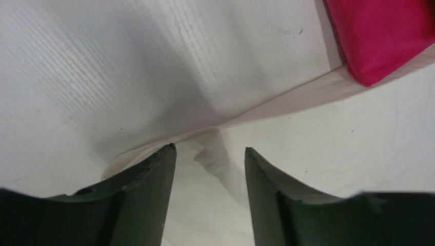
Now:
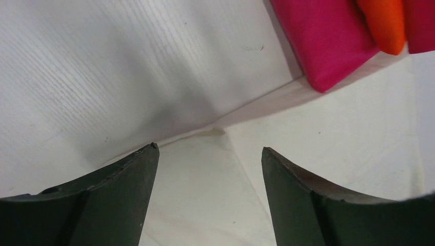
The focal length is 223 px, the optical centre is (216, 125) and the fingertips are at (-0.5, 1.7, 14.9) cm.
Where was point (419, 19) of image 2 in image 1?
out of view
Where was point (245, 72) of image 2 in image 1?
[280, 59]
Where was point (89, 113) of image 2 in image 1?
[102, 100]
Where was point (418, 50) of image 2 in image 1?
out of view
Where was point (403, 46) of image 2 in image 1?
out of view
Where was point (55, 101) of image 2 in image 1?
[63, 84]
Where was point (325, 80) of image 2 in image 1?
[373, 71]
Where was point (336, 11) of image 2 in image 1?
out of view
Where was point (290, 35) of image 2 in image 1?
[337, 16]
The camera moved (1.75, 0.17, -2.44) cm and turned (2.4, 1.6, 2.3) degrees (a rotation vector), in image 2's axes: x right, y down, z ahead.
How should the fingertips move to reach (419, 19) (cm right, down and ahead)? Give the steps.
Match in image 1: out of view, so can't triangulate
Depth by eye ~ 16.9 cm
Right of the camera ~ 15.6 cm
Down from the camera ~ -8.2 cm
From the fingertips = (right, down, depth) - fingertips = (15.6, -8.2, 16.9) - (-0.5, 1.7, 14.9) = (16.1, -9.9, 2.0) cm
Between the fingers? no
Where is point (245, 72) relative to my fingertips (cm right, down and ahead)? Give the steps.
Match in image 1: (280, 59)
Lens distortion: small
Without the rotation = (280, 59) rotated by (-2.4, -1.6, -2.3) degrees = (270, 67)
Disparity in x = 270 - 245 = 25 px
Pixels from centre = 270 - 216 = 54 px
Depth = (focal length * move right - pixels from centre * move ahead) / disparity = (223 * 1.75 - 54 * (-2.44)) / 25 = (390.25 - (-131.76)) / 25 = 522.01 / 25 = 20.9 cm
Right of the camera = (x - centre x) * depth / focal length = (245 - 216) * 20.9 / 223 = 2.7 cm
Down from the camera = (y - centre y) * depth / focal length = (72 - 125) * 20.9 / 223 = -5.0 cm
From the fingertips = (right, down, depth) - fingertips = (2.7, -5.0, 20.9) - (-0.5, 1.7, 14.9) = (3.2, -6.7, 6.0) cm
Between the fingers? no
